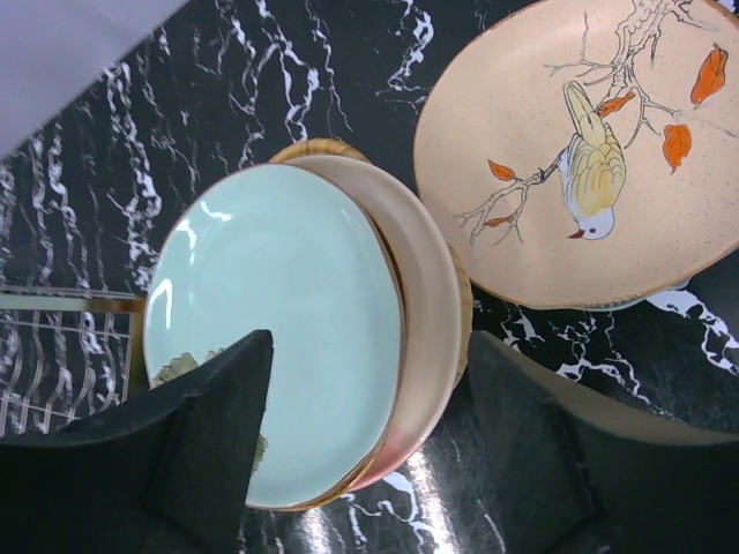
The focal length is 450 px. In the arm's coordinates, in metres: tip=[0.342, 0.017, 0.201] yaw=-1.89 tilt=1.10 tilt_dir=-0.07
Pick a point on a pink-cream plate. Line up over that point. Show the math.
Pink-cream plate: at (435, 324)
Spot straight below the gripper: (453, 347)
Gap right in the image ≈ -0.009 m
Gap up in the image ≈ 0.013 m
Image right, in the arm's axes = (cos(yaw), sin(yaw)) = (cos(-1.89), sin(-1.89)) = (-0.314, -0.949)
Image up, in the arm's axes = (-sin(yaw), cos(yaw)) = (0.949, -0.314)
Move = gap right * image right + gap up * image up = -0.009 * (-0.314, -0.949) + 0.013 * (0.949, -0.314) = (0.015, 0.004) m
Goal = tip + move = (0.342, 0.017) + (0.015, 0.004) = (0.357, 0.021) m
Distance to move = sqrt(0.015^2 + 0.004^2) = 0.016 m
Lined up before moving (within 0.02 m)? 0.016 < 0.02, so yes
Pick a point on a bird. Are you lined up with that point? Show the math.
Bird: at (577, 162)
Spot straight below the gripper: (453, 347)
Gap right in the image ≈ 0.066 m
Gap up in the image ≈ 0.117 m
Image right, in the arm's axes = (cos(yaw), sin(yaw)) = (cos(-1.89), sin(-1.89)) = (-0.314, -0.949)
Image up, in the arm's axes = (-sin(yaw), cos(yaw)) = (0.949, -0.314)
Move = gap right * image right + gap up * image up = 0.066 * (-0.314, -0.949) + 0.117 * (0.949, -0.314) = (0.090, -0.099) m
Goal = tip + move = (0.342, 0.017) + (0.090, -0.099) = (0.432, -0.082) m
Distance to move = sqrt(0.090^2 + (-0.099)^2) = 0.134 m
Lined up (within 0.02 m)? 0.134 >= 0.02, so no
